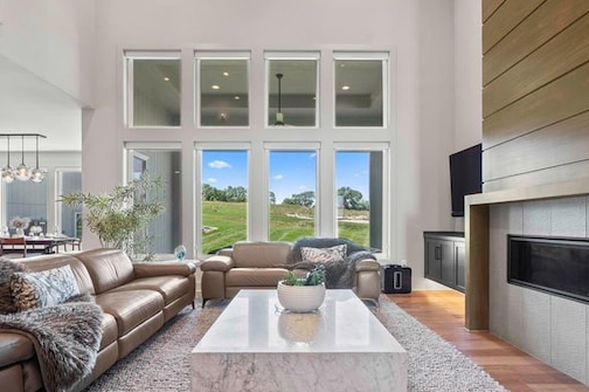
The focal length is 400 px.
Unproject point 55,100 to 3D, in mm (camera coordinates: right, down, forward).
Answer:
(-3399, -1357, 5709)

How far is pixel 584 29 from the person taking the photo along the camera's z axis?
95.5 inches

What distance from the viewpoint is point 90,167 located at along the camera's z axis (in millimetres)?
6043

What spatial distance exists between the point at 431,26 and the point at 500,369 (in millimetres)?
5116

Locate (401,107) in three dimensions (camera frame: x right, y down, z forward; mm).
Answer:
(1626, -1345, 6085)

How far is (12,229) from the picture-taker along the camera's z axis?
29.3ft

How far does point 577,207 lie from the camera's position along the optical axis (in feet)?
8.48

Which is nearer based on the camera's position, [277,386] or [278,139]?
[277,386]

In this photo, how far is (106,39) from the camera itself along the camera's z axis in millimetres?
6050

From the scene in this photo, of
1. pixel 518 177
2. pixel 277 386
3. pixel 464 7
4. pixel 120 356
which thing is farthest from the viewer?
pixel 464 7

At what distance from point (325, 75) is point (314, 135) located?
924mm

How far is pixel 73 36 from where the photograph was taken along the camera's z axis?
5.41 m

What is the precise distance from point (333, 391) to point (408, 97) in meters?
5.04

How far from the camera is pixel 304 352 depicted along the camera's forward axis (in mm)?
1987

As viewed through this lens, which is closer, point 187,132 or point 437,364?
point 437,364

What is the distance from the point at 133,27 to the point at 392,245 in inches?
201

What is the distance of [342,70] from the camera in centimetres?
625

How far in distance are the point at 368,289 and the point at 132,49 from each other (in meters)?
4.89

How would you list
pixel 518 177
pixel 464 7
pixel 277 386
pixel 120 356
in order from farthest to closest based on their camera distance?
pixel 464 7, pixel 518 177, pixel 120 356, pixel 277 386

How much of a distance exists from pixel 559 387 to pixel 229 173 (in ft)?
16.0

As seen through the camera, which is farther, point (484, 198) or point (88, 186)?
point (88, 186)

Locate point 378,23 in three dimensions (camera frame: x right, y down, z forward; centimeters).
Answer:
(127, -260, 612)

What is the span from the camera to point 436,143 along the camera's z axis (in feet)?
19.9
